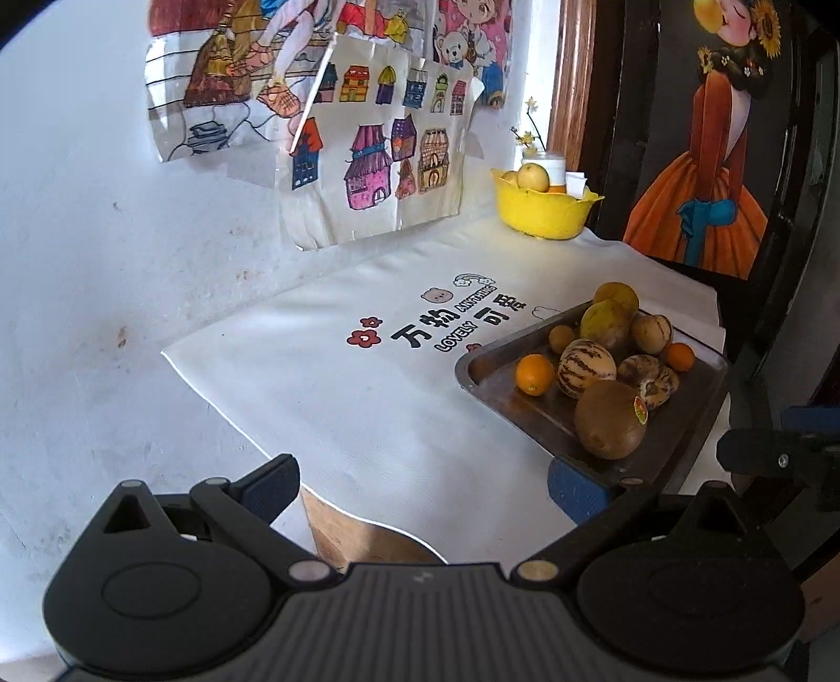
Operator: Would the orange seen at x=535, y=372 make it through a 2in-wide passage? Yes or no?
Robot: Yes
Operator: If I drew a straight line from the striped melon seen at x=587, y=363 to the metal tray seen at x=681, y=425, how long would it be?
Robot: About 4.6in
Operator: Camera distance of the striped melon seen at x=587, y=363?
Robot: About 11.4in
